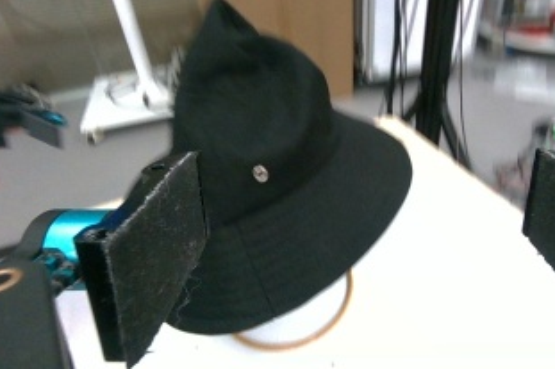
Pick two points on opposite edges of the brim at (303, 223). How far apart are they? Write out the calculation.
True size ≈ 22.0 cm
Edge pixels: (184, 329), (397, 141)
Size in pixels = √((397 − 184)² + (329 − 141)²) = 284 px
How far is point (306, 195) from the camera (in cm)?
26.6
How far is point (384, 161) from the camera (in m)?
0.315
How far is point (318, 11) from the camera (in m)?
1.934
